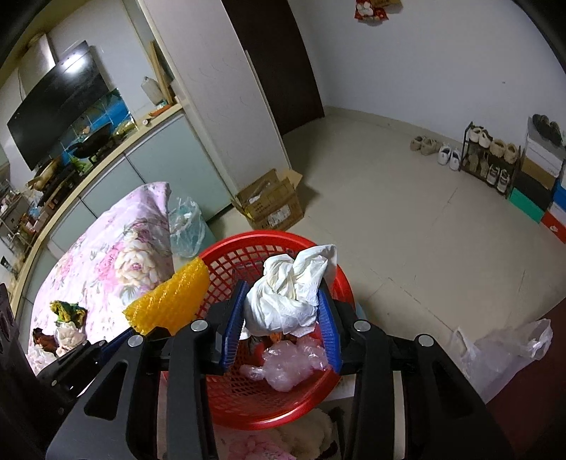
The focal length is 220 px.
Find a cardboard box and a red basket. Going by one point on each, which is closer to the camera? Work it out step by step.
Cardboard box: pixel (270, 205), depth ≈ 102.1 cm
Red basket: pixel (240, 403), depth ≈ 18.0 cm
Depths: 18.0 < 102.1
Closer: red basket
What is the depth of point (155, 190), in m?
0.49
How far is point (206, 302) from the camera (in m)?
0.26
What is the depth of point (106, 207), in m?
0.91
